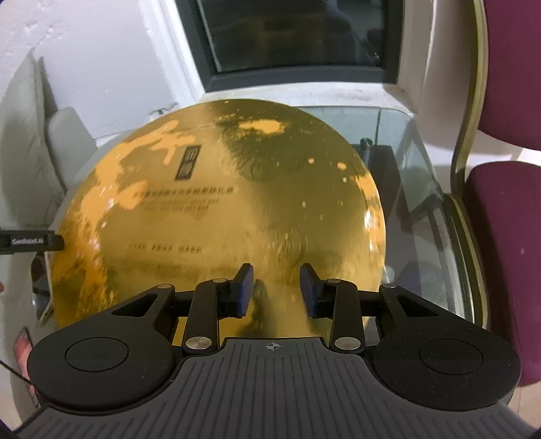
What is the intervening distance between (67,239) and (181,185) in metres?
0.16

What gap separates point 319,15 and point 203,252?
539 millimetres

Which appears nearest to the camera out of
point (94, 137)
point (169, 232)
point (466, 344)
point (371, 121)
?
point (466, 344)

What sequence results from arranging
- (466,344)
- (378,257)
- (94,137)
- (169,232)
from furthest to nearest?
(94,137) → (169,232) → (378,257) → (466,344)

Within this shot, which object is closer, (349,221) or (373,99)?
(349,221)

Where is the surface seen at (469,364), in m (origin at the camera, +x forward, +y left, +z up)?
(0.040, -0.047, -0.037)

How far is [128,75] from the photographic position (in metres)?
0.41

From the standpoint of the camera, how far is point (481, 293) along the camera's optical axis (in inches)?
9.36

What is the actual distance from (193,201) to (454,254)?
1.128 ft

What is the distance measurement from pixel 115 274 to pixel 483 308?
410 millimetres

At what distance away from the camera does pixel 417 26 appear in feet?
1.07

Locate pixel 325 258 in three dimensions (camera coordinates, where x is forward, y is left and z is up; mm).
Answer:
(168, -33, -29)

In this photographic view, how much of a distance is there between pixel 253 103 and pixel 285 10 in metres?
0.34

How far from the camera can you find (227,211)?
0.655 ft

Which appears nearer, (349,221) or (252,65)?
(349,221)

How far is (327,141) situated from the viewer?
0.766 feet

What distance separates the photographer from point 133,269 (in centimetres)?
18.1

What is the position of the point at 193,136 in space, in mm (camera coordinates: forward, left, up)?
(261, 93, 88)

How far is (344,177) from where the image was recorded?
20.6 centimetres

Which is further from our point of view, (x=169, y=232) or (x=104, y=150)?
(x=104, y=150)

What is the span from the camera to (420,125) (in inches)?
17.60

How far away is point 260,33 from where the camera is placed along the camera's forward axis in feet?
1.55

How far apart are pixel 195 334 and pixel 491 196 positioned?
1.384 ft
